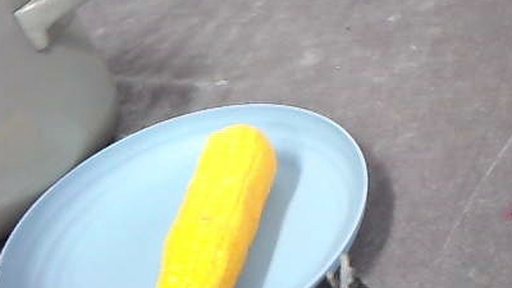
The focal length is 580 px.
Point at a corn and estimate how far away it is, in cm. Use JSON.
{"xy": [218, 220], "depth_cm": 27.3}
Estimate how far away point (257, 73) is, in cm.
46.4
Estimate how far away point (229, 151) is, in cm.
31.3
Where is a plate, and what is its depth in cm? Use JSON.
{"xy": [88, 255], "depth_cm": 31.9}
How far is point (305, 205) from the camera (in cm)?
32.0
